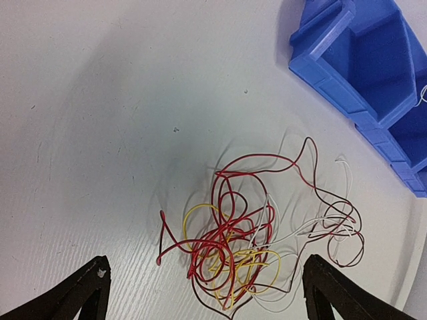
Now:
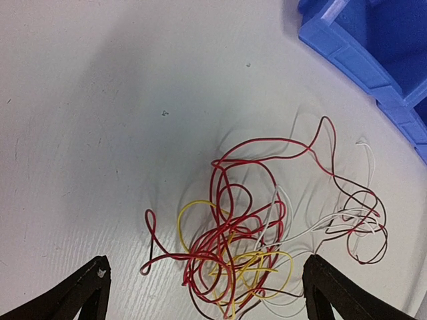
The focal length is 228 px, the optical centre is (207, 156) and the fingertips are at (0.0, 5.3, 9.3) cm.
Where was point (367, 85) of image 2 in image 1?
[346, 110]
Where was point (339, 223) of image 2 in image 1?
[320, 229]
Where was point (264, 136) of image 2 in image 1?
[257, 152]
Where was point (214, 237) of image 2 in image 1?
[215, 235]
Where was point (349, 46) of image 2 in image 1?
[332, 77]
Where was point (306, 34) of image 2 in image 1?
[296, 66]
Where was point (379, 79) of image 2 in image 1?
[356, 105]
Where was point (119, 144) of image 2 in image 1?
[135, 154]
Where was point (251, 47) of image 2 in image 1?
[248, 76]
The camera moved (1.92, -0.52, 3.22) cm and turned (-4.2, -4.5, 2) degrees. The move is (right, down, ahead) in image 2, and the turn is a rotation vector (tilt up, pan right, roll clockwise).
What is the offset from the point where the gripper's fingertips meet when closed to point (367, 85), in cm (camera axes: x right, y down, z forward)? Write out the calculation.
Same point in image 1: (346, 110)
Lens distortion: too large to triangulate
Depth by eye ≈ 20.2 cm
Right of the camera ≈ 17.9 cm
Down from the camera ≈ -7.9 cm
From the fingertips = (right, down, depth) - fingertips = (17.9, -7.9, 20.2) - (0.0, 5.3, 9.3) = (17.9, -13.2, 10.9) cm
Between the fingers? no
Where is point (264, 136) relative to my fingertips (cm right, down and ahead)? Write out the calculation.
Same point in image 1: (257, 152)
Lens distortion: too large to triangulate
Depth by eye ≈ 19.6 cm
Right of the camera ≈ 5.1 cm
Down from the camera ≈ -1.7 cm
From the fingertips = (right, down, depth) - fingertips = (5.1, -1.7, 19.6) - (0.0, 5.3, 9.3) = (5.1, -7.0, 10.3) cm
Between the fingers? no
